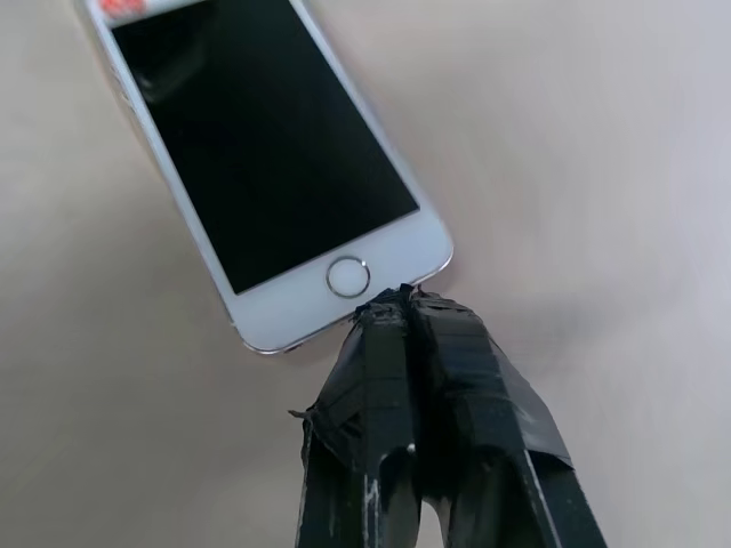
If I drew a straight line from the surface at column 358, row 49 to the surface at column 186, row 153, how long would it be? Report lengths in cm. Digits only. 6.4
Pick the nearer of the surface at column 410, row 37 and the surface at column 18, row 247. surface at column 18, row 247
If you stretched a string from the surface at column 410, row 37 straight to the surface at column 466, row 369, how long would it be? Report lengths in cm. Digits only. 12.4
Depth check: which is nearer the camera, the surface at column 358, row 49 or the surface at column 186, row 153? surface at column 186, row 153
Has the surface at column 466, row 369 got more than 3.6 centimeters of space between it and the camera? yes
